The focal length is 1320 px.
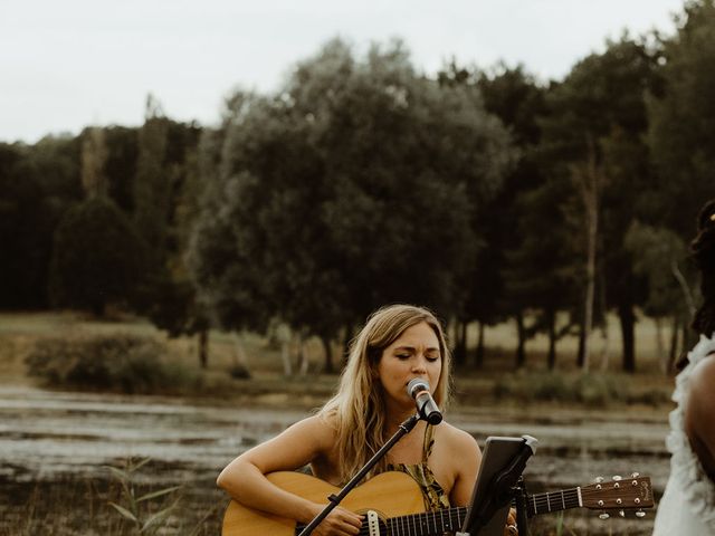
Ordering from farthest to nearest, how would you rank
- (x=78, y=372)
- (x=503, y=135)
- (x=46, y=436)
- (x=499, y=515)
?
1. (x=503, y=135)
2. (x=78, y=372)
3. (x=46, y=436)
4. (x=499, y=515)

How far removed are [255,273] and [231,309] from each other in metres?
1.42

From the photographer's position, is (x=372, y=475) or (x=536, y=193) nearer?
(x=372, y=475)

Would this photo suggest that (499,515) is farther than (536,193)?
No

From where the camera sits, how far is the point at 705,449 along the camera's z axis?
2.99 meters

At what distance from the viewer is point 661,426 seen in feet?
97.8

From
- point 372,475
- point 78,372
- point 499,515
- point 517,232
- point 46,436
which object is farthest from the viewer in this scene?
point 517,232

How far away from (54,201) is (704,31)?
34.3 metres

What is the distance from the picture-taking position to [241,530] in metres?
5.34

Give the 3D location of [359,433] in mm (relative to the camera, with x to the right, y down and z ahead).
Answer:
(7, 653, 5195)

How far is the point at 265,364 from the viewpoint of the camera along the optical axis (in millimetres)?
49406

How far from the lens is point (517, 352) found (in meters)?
51.8

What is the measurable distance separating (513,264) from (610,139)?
661 cm

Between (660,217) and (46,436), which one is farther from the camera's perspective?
(660,217)

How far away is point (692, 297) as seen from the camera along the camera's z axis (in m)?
39.0

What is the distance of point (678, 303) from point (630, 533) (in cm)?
2843

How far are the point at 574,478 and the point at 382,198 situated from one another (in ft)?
75.9

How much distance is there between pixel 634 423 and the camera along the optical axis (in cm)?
2994

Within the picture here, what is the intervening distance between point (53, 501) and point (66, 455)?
20.3 ft

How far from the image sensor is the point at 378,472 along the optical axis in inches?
203

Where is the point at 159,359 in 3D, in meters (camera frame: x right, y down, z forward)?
(-5.19, 2.38, 34.53)

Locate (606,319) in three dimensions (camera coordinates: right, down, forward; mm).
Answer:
(8840, 1847, 46906)

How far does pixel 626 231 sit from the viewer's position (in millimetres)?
45969
